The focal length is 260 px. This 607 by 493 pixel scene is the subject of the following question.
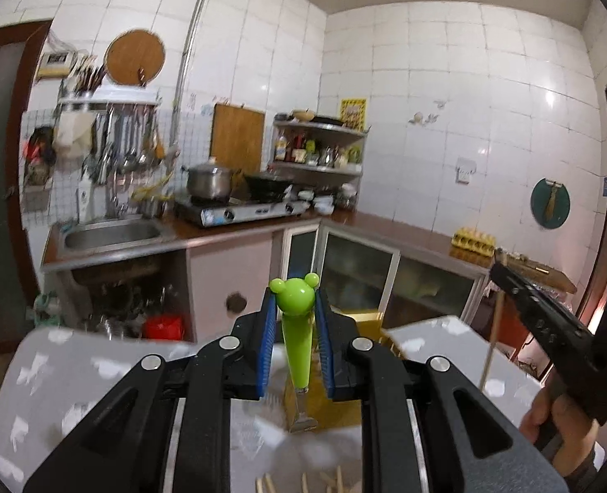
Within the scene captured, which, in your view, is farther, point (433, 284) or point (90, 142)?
point (433, 284)

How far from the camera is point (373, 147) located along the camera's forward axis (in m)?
1.91

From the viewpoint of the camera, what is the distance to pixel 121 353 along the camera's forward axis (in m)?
0.35

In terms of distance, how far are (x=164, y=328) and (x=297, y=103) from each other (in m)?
1.96

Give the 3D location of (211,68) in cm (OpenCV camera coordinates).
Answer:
(-58.5, -113.5, 127.2)

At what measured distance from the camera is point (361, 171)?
200.5 centimetres

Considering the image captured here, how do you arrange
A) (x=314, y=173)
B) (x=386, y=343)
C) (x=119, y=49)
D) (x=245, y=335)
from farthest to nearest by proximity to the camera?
(x=314, y=173), (x=119, y=49), (x=386, y=343), (x=245, y=335)

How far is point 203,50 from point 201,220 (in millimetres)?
1134

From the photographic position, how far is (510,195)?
4.261 feet

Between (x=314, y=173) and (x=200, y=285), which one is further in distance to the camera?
(x=314, y=173)

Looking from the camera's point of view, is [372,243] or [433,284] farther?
[372,243]

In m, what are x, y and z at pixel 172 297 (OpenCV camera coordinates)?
(-0.671, 0.271, 1.184)

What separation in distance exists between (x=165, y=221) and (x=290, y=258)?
75.2 cm

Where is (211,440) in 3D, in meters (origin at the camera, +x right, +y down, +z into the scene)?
(-0.019, 0.042, 0.041)

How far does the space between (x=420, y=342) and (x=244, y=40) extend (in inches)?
78.79

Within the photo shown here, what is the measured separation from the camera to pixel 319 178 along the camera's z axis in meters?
2.16

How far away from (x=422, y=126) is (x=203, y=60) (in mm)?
1601

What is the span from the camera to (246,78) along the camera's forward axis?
1.50m

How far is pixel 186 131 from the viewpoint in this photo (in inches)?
52.12

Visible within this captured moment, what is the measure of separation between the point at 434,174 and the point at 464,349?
4.891 feet

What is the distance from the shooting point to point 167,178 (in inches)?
51.28

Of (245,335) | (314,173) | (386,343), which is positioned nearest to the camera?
(245,335)

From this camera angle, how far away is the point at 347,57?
1.84 meters
